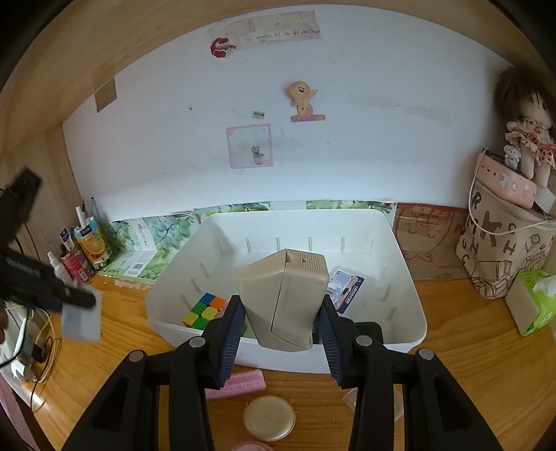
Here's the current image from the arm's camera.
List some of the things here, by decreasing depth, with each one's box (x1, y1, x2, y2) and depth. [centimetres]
white plastic bin: [146, 209, 427, 373]; 36.1 cm
colorful puzzle cube: [182, 293, 247, 336]; 24.6 cm
pink comb: [205, 369, 267, 399]; 19.4 cm
round beige lid: [243, 395, 295, 442]; 16.4 cm

